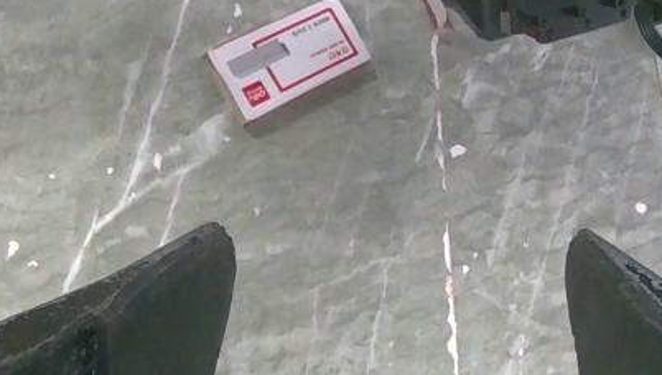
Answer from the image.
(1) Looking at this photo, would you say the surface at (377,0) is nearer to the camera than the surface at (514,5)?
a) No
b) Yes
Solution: a) No
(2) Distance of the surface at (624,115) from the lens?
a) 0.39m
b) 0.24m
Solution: a) 0.39m
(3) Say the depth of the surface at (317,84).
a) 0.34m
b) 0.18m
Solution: a) 0.34m
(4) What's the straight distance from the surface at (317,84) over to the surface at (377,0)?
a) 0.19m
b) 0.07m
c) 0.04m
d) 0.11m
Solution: b) 0.07m
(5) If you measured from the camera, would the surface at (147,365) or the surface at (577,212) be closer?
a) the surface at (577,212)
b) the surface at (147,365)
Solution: b) the surface at (147,365)
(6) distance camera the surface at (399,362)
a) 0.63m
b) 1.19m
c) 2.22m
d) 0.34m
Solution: d) 0.34m
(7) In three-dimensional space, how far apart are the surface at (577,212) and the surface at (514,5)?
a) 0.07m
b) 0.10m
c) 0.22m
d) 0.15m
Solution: d) 0.15m
